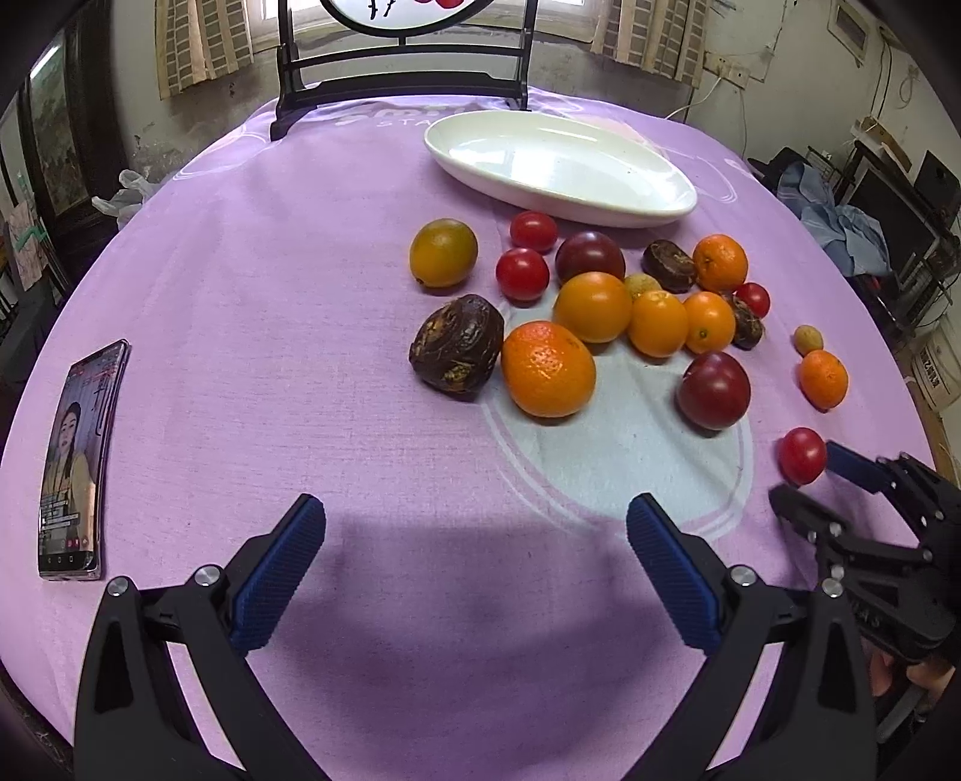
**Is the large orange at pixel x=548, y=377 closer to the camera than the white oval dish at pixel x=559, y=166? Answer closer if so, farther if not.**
Closer.

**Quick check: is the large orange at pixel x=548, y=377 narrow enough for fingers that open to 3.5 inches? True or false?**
True.

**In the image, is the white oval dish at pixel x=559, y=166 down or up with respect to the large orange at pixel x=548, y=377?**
Up.

